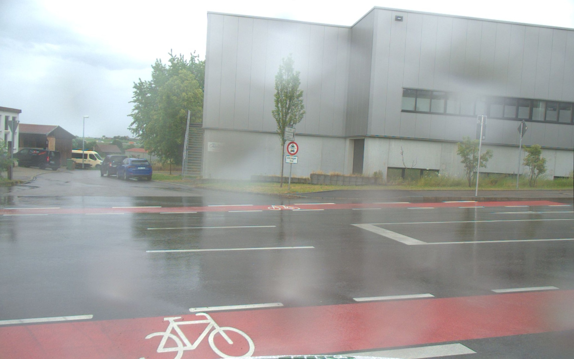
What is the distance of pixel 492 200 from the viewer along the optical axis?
19.5 m

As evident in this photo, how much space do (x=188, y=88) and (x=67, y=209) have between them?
4743 centimetres

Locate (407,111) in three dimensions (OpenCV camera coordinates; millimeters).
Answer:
(7232, -3840, 30071)

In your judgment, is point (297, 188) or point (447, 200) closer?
point (447, 200)

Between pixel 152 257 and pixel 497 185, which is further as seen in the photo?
pixel 497 185

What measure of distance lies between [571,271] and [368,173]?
22.4 m

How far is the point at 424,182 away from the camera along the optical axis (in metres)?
26.3

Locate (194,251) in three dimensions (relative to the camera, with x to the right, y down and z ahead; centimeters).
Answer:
(-168, 123, 836)

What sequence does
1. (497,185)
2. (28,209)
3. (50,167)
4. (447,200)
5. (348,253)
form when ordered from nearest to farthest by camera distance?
(348,253) → (28,209) → (447,200) → (497,185) → (50,167)

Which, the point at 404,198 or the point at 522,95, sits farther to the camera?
the point at 522,95

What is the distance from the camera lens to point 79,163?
211 feet

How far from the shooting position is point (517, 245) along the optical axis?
980 cm

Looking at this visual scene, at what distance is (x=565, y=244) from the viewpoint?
1011 centimetres

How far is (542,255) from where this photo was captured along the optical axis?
29.0 ft

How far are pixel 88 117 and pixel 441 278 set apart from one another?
2241 inches

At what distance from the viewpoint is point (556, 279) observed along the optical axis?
23.2 ft

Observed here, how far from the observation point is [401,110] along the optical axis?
98.0 ft

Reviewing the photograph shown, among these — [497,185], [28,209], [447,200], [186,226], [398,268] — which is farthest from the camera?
[497,185]

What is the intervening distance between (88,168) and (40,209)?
1908 inches

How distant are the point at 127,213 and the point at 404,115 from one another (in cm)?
2042

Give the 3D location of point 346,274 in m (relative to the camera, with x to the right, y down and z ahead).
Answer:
(0.80, 1.36, 7.05)

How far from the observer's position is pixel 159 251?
8225 millimetres

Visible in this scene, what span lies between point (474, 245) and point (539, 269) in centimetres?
210
